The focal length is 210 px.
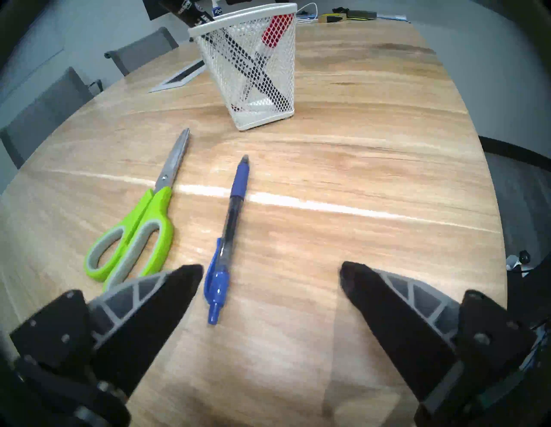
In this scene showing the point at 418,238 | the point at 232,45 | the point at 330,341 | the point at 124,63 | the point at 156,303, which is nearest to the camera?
the point at 156,303

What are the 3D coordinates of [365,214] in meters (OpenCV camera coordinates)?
(0.063, 0.001, 0.140)

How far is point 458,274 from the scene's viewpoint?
104mm

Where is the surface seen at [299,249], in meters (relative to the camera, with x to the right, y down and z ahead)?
(0.016, 0.024, 0.133)

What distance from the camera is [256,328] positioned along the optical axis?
0.356 ft

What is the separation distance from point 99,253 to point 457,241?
0.27 meters

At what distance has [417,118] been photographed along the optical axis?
0.652ft

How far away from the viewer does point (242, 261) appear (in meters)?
0.14

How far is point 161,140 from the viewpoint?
0.867ft

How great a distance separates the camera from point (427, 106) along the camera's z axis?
0.21 meters

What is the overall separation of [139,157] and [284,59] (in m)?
0.20

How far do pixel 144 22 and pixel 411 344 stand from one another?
6.518 ft

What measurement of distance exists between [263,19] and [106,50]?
88.38 inches

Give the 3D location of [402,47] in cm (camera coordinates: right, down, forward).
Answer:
(27.9, -35.8, 37.6)

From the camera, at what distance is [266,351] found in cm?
10.1

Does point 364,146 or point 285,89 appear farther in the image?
point 285,89

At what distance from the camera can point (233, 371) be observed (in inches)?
3.82

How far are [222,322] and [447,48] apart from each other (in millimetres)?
1457

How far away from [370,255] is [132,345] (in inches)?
4.86

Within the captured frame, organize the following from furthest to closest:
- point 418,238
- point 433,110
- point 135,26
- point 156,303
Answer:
point 135,26 > point 433,110 > point 418,238 > point 156,303

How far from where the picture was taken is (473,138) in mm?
168

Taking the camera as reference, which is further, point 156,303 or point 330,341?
point 330,341

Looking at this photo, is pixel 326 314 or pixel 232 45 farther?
pixel 232 45
